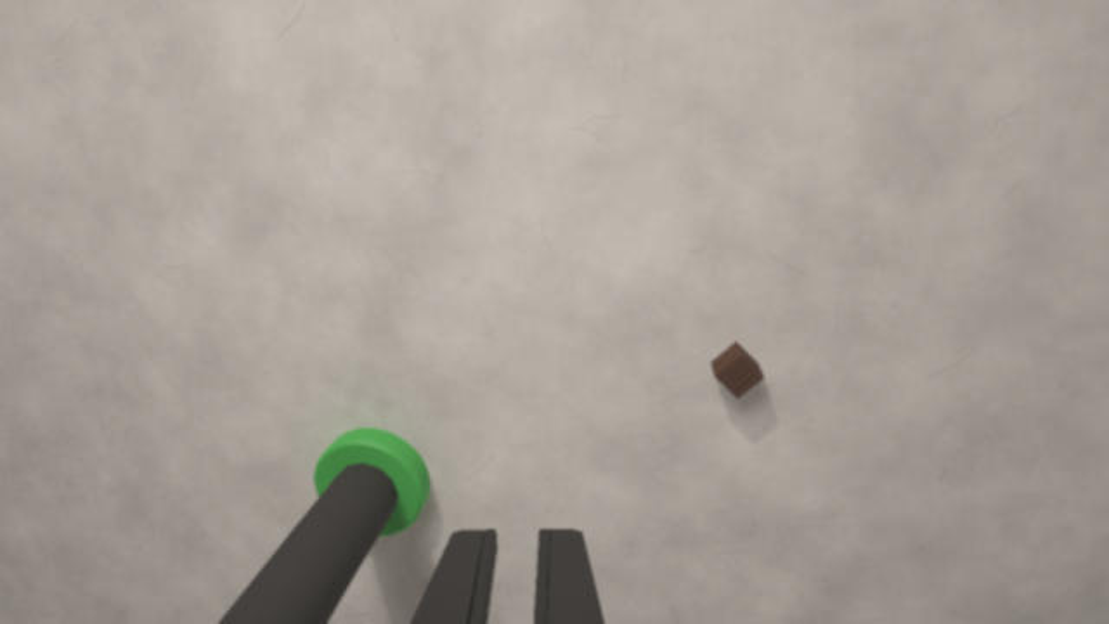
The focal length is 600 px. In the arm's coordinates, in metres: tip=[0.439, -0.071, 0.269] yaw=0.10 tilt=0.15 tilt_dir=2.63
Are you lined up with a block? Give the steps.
Block: pixel (737, 370)
Where the gripper would land: (611, 219)
Gap right in the image ≈ 0.083 m
Gap up in the image ≈ -0.094 m
Image right, in the arm's axes = (cos(yaw), sin(yaw)) = (cos(0.10), sin(0.10)) = (0.995, 0.100)
Image up, in the arm's axes = (-sin(yaw), cos(yaw)) = (-0.100, 0.995)
Move = gap right * image right + gap up * image up = 0.083 * (0.995, 0.100) + (-0.094) * (-0.100, 0.995) = (0.092, -0.085) m
Goal = tip + move = (0.439, -0.071) + (0.092, -0.085) = (0.531, -0.156) m
Distance to move = sqrt(0.092^2 + (-0.085)^2) = 0.125 m
Lined up (within 0.02 m)? 0.125 >= 0.02, so no
